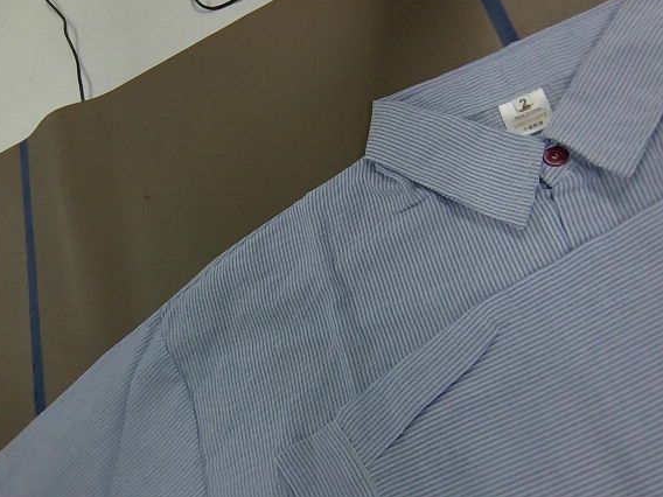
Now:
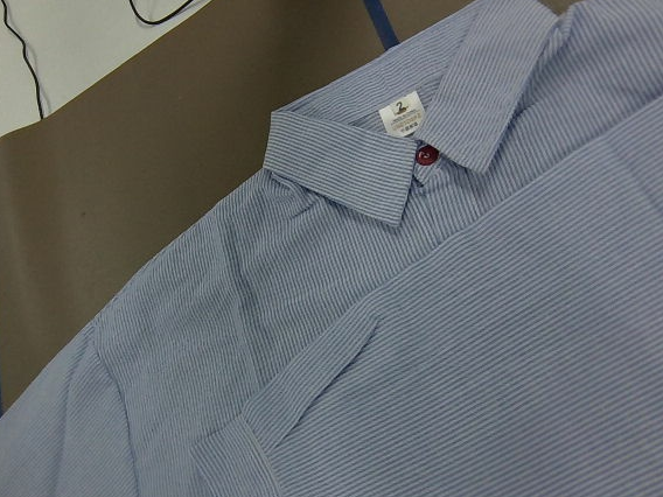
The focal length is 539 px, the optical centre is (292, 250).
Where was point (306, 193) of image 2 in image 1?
[414, 187]
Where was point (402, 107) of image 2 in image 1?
[525, 105]
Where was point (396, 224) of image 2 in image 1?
[521, 226]
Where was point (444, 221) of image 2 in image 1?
[576, 225]
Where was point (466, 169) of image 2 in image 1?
[602, 173]
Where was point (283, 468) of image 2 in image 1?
[385, 482]
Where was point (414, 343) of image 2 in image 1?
[542, 354]
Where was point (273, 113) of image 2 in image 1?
[377, 102]
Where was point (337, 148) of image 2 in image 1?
[452, 143]
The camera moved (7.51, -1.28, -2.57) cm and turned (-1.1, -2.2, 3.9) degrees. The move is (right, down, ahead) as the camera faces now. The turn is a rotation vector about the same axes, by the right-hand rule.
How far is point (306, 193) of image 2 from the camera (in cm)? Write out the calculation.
Same point in image 1: (414, 187)
Lens distortion: small
Corrected for the turn = (414, 187) rotated by (1.1, 2.2, -3.9) degrees = (431, 167)
Disparity in x = 431 - 306 = 125 px
Pixels from centre = 431 - 292 = 139 px
Depth = (focal length · move right - pixels from centre · move ahead) / disparity = (539 · 7.51 - 139 · (-2.57)) / 125 = (4047.89 - (-357.23)) / 125 = 4405.12 / 125 = 35.2 cm
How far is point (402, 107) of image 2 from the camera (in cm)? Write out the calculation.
Same point in image 1: (525, 105)
Lens distortion: small
Corrected for the turn = (525, 105) rotated by (1.1, 2.2, -3.9) degrees = (540, 75)
Disparity in x = 540 - 402 = 138 px
Pixels from centre = 540 - 292 = 248 px
Depth = (focal length · move right - pixels from centre · move ahead) / disparity = (539 · 7.51 - 248 · (-2.57)) / 138 = (4047.89 - (-637.36)) / 138 = 4685.25 / 138 = 34.0 cm
